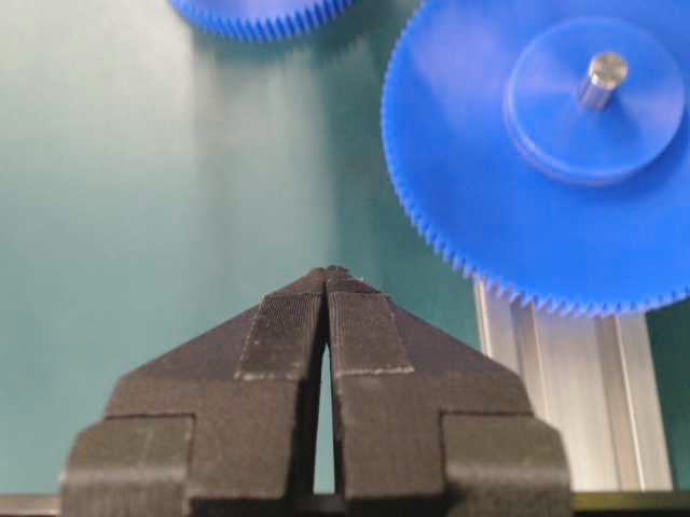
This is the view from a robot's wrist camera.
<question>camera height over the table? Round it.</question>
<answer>29 centimeters</answer>
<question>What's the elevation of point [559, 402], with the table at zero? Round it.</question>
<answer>2 centimeters</answer>
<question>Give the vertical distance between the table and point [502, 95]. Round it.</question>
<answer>5 centimeters</answer>
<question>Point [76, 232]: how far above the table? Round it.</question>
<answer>0 centimeters</answer>
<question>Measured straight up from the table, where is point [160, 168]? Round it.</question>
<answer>0 centimeters</answer>
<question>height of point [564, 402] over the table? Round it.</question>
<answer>2 centimeters</answer>
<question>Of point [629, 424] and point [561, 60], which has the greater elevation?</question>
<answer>Point [561, 60]</answer>
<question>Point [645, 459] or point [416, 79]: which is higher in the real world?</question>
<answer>Point [416, 79]</answer>
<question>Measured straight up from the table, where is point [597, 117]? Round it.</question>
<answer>6 centimeters</answer>
